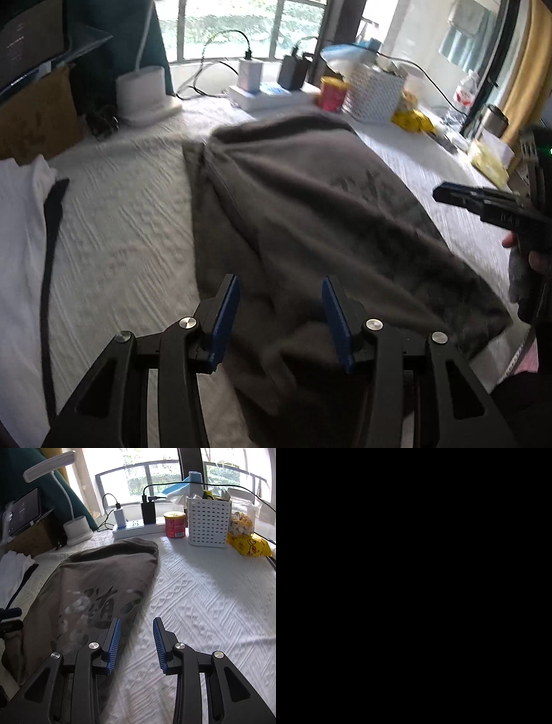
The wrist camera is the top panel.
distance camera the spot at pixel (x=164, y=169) 22.3 cm
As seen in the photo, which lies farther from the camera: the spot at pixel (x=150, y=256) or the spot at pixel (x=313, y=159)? the spot at pixel (x=313, y=159)
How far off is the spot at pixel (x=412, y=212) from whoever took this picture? 20.8 cm
